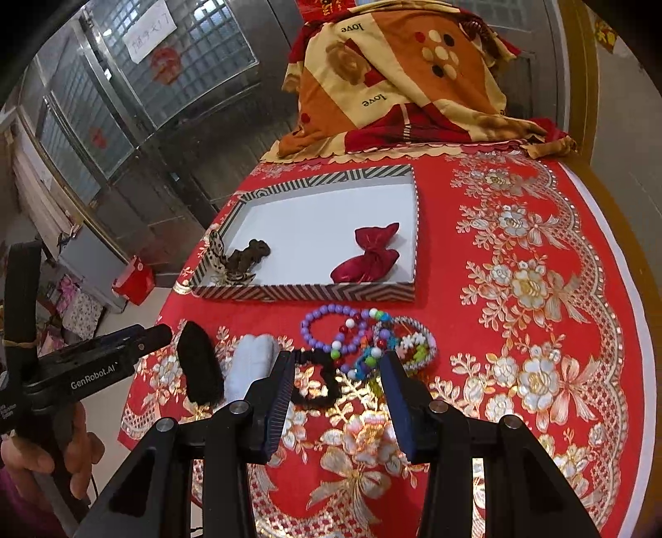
measured depth of the point at (316, 326): 0.286 m
viewer distance to the point at (480, 468): 0.152 m
farther-by the point at (447, 201) vs the point at (399, 491): 0.171 m
the point at (399, 491) distance from the point at (202, 403): 0.239 m
